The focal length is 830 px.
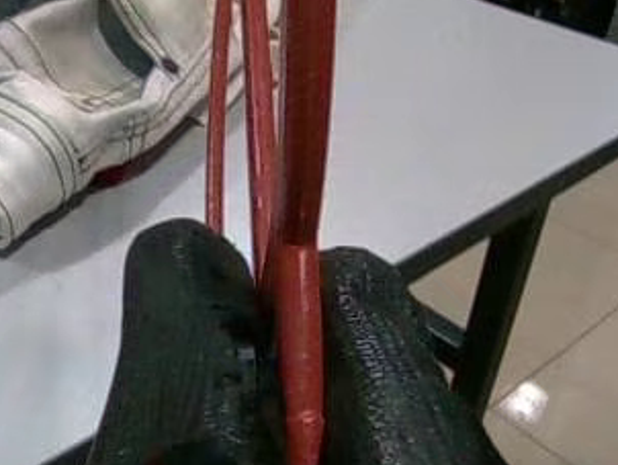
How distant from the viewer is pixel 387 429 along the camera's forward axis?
0.064 metres

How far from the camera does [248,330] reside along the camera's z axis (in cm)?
7.4

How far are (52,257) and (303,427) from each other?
247mm

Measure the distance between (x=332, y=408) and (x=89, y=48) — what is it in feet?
1.005

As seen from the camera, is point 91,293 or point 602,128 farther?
point 602,128

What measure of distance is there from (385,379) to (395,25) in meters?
0.494

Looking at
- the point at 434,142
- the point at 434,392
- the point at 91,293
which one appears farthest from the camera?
the point at 434,142

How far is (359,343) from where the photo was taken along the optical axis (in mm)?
72

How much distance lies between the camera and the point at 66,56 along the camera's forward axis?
333 mm

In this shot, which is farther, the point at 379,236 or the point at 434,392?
the point at 379,236

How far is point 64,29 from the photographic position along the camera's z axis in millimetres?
332

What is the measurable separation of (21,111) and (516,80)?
290 mm

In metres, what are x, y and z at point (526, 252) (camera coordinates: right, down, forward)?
(0.141, 0.013, 0.577)

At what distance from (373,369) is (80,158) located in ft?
0.824

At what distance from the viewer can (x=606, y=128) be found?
44.4 centimetres

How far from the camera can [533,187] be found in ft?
1.263

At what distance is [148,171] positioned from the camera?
0.348m

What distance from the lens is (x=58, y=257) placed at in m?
0.297

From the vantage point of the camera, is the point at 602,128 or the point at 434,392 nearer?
the point at 434,392

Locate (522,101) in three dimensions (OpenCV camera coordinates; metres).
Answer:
(0.111, -0.069, 0.460)

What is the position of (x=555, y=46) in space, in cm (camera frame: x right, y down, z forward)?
(14.9, -11.4, 53.4)

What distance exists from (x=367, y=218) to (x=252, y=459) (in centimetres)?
28.6

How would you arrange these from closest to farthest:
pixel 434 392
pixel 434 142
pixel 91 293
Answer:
pixel 434 392
pixel 91 293
pixel 434 142
